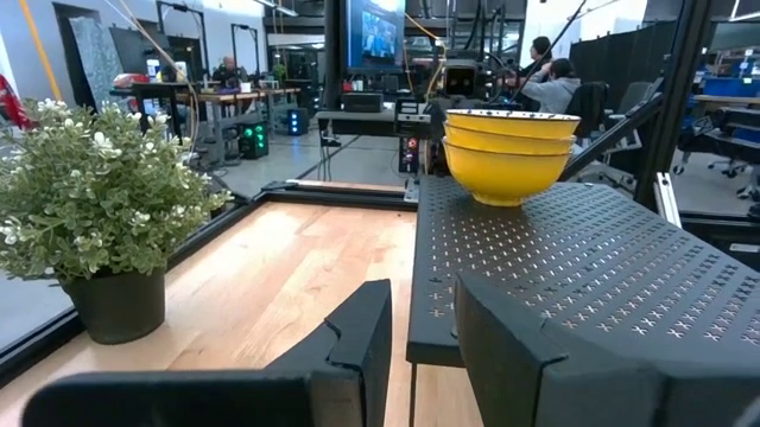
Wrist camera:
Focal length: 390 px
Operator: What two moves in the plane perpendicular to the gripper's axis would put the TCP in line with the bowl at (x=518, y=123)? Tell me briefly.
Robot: Move 9.7 cm to the right and 2.1 cm up.
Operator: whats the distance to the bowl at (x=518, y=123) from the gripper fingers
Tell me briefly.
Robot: That's about 24.1 cm.
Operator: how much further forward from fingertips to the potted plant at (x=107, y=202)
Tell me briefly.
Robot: That'd be 17.8 cm.
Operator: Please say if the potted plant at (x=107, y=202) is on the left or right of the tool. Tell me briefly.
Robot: Looks like left.
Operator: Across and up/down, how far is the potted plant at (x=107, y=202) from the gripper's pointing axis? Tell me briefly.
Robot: Shift 22.0 cm to the left and 3.2 cm down.
